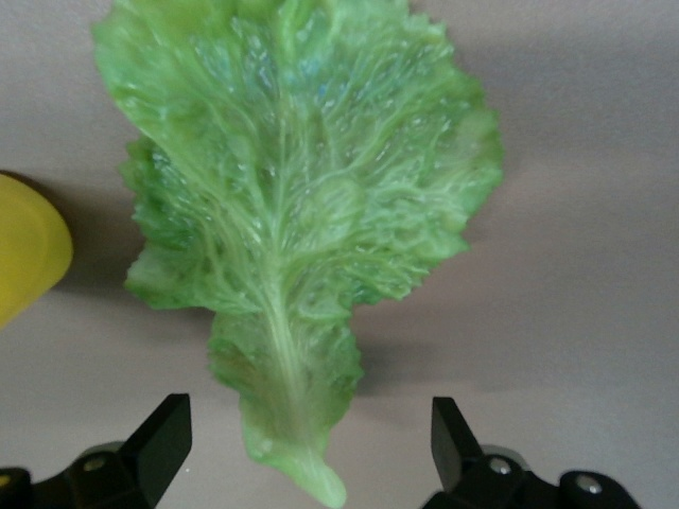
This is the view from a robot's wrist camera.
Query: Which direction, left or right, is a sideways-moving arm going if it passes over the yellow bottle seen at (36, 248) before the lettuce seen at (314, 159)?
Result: right
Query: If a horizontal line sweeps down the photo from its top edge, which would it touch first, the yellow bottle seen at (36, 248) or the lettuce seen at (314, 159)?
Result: the lettuce
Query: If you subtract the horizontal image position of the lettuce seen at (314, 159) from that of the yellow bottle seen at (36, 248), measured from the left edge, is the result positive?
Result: no
